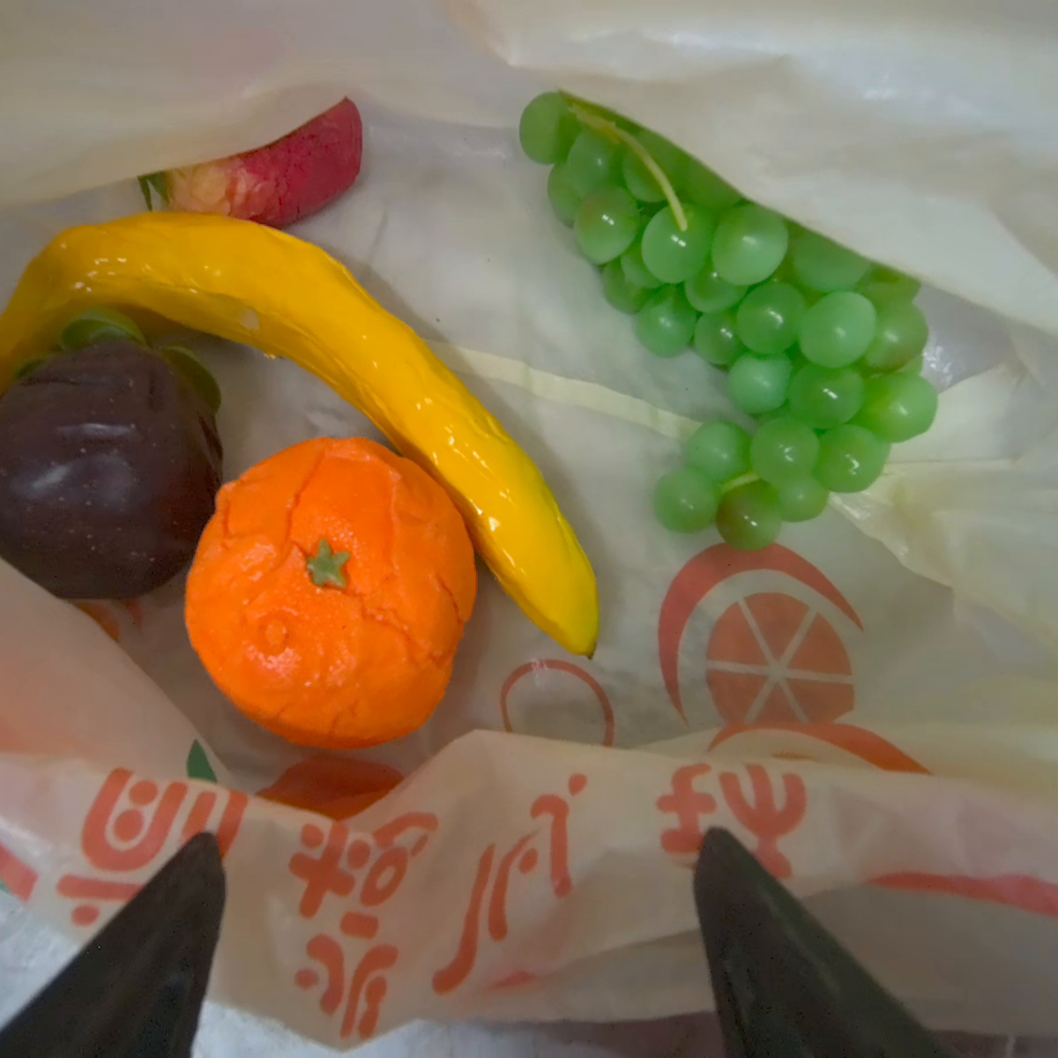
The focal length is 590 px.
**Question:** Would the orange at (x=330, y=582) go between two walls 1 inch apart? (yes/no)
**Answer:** No

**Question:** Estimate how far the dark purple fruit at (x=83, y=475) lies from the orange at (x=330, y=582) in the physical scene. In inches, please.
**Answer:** 2.4 inches

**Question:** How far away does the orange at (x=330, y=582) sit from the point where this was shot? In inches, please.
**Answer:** 4.9 inches

